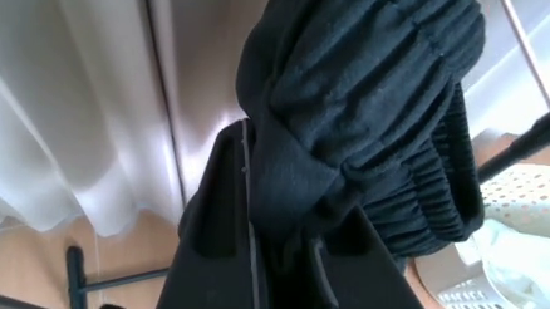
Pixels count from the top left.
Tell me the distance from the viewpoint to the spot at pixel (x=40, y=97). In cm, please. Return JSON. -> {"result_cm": 60.3}
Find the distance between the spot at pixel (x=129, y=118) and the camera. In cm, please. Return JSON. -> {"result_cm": 74.0}
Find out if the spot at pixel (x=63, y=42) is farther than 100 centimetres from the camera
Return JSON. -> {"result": false}
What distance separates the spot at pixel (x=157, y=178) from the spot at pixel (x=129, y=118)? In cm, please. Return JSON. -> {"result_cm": 26.6}
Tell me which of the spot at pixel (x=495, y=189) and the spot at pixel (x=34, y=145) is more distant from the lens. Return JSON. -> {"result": "spot at pixel (x=495, y=189)"}
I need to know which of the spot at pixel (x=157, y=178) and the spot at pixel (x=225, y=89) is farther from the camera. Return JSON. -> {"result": "spot at pixel (x=157, y=178)"}
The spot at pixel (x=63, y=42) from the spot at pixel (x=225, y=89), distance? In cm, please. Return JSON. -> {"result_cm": 33.8}
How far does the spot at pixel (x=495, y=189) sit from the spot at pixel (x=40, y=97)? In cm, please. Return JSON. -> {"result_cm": 118.9}
